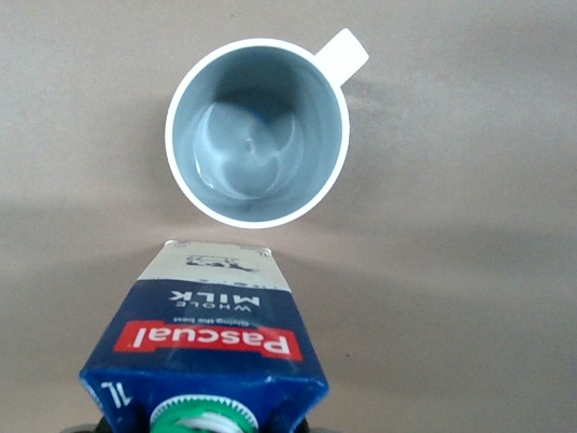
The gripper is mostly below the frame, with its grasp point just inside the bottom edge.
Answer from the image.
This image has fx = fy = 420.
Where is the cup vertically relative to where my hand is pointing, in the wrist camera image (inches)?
Nudge it 5.7 inches up.

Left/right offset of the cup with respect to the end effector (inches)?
1.0 inches to the right.

